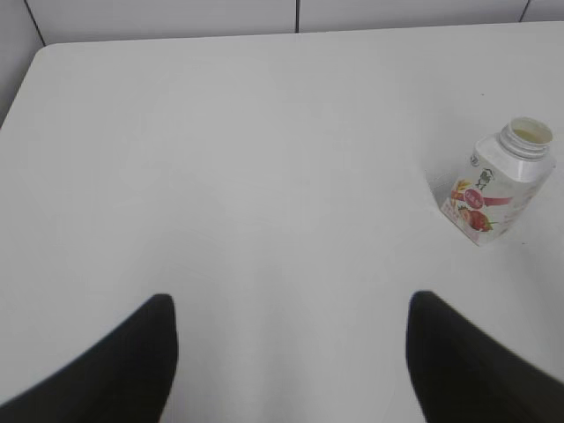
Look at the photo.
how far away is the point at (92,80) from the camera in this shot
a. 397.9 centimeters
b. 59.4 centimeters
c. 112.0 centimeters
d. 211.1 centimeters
b
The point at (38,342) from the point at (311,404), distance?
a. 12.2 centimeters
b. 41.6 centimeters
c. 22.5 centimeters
c
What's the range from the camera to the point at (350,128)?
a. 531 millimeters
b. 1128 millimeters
a
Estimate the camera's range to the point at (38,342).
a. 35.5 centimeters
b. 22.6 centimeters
a
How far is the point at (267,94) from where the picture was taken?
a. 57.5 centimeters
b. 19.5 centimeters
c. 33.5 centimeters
a
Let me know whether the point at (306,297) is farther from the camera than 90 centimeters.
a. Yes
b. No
b
